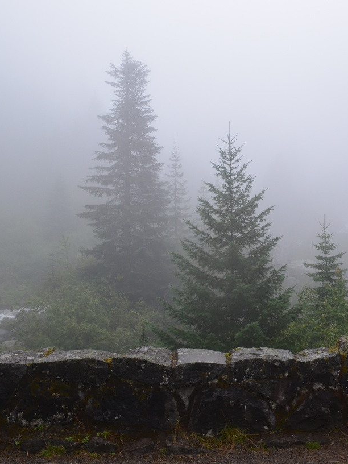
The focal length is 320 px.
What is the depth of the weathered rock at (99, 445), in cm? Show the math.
Opposite edges: (85, 443), (116, 448)
Physical span ≈ 28.6 cm
Apparent span = √((116 − 85)² + (448 − 443)²) = 31 px
Distance from the camera = focal length × physical span ÷ apparent span = 320 × 28.6 ÷ 31 = 295.2 cm
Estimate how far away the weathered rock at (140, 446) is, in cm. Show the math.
Opposite edges: (130, 453), (153, 441)
Physical span ≈ 23.7 cm
Apparent span = √((153 − 130)² + (453 − 441)²) = 26 px
Distance from the camera = focal length × physical span ÷ apparent span = 320 × 23.7 ÷ 26 = 291.7 cm
